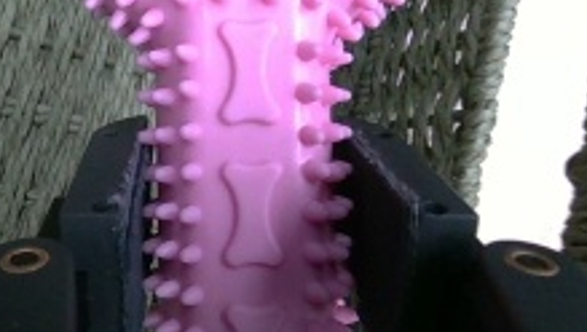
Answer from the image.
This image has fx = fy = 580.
**Question:** Distance of the spot at (408, 170) relative to the spot at (322, 279), in m? Answer in a sentence.
**Answer:** My estimate is 0.020 metres.

**Question:** I want to know how far the spot at (221, 301) is from the spot at (304, 172). Report lengths in m. Tell me briefly.
**Answer:** Approximately 0.019 metres.

**Question:** What is the distance between the camera and the spot at (304, 172), in m? Answer in a sentence.
**Answer:** It's roughly 0.075 metres from the lens.

